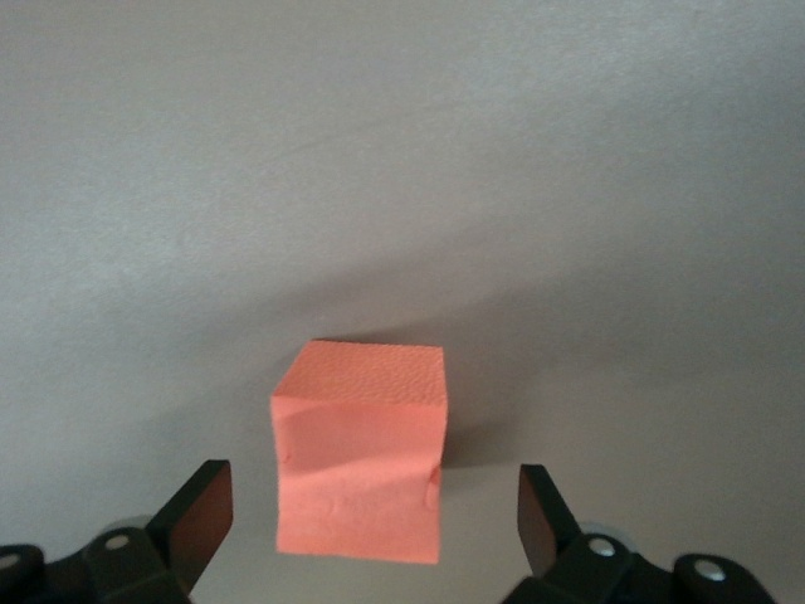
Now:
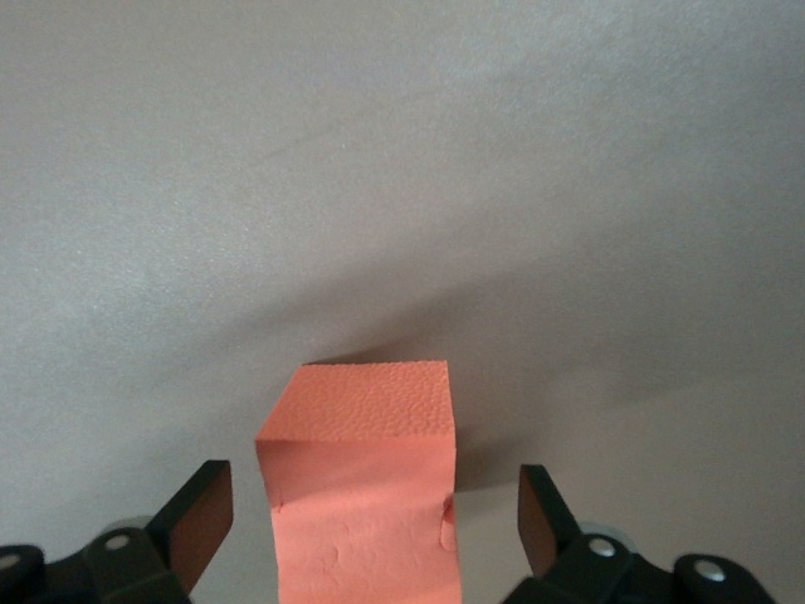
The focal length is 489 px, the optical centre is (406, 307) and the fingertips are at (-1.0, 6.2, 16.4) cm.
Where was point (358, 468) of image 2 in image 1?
[359, 429]
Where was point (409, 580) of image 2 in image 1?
[394, 533]
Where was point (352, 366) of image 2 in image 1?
[357, 345]
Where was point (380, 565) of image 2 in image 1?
[370, 518]
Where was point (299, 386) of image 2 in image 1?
[309, 357]
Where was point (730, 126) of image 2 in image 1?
[710, 162]
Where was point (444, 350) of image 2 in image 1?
[441, 338]
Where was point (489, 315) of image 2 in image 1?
[484, 310]
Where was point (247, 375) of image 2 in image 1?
[259, 345]
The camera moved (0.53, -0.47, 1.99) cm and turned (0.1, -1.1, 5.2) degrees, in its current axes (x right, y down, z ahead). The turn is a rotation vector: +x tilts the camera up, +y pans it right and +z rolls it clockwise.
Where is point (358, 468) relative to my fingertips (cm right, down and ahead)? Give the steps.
Match in image 1: (359, 429)
Lens distortion: small
Corrected for the turn = (359, 429) rotated by (-0.1, 1.1, -5.2) degrees = (380, 433)
Parallax in y = 433 - 468 = -35 px
Pixels from centre = 433 - 307 = 126 px
Depth = (focal length * move down - pixels from centre * move ahead) / parallax = (489 * (-0.47) - 126 * 1.99) / (-35) = (-229.83 - 250.74) / (-35) = -480.57 / (-35) = 13.7 cm
Right of the camera = (x - centre x) * depth / focal length = (358 - 406) * 13.7 / 489 = -1.3 cm
Down from the camera = (y - centre y) * depth / focal length = (468 - 307) * 13.7 / 489 = 4.5 cm
From the fingertips = (right, down, depth) - fingertips = (-1.3, 4.5, 13.7) - (-1.0, 6.2, 16.4) = (-0.3, -1.7, -2.7) cm
Would the fingertips close on that exact spot? no
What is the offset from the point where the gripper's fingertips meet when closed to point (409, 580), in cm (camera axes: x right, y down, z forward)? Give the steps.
Match in image 1: (394, 533)
Lens distortion: small
Corrected for the turn = (394, 533) rotated by (-0.1, 1.1, -5.2) degrees = (424, 534)
Parallax in y = 534 - 580 = -46 px
Pixels from centre = 534 - 307 = 227 px
Depth = (focal length * move down - pixels from centre * move ahead) / parallax = (489 * (-0.47) - 227 * 1.99) / (-46) = (-229.83 - 451.73) / (-46) = -681.56 / (-46) = 14.8 cm
Right of the camera = (x - centre x) * depth / focal length = (409 - 406) * 14.8 / 489 = 0.1 cm
Down from the camera = (y - centre y) * depth / focal length = (580 - 307) * 14.8 / 489 = 8.3 cm
From the fingertips = (right, down, depth) - fingertips = (0.1, 8.3, 14.8) - (-1.0, 6.2, 16.4) = (1.1, 2.1, -1.6) cm
Would the fingertips close on that exact spot? no
